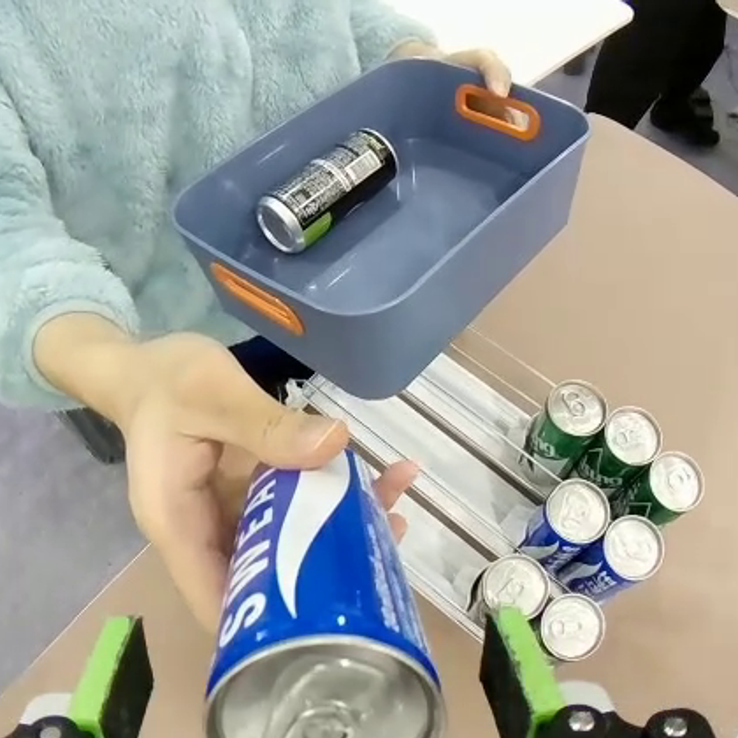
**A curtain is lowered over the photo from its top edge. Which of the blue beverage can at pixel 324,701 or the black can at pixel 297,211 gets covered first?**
the black can

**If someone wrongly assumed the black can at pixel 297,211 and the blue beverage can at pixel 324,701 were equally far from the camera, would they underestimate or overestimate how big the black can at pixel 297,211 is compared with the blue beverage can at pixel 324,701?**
underestimate

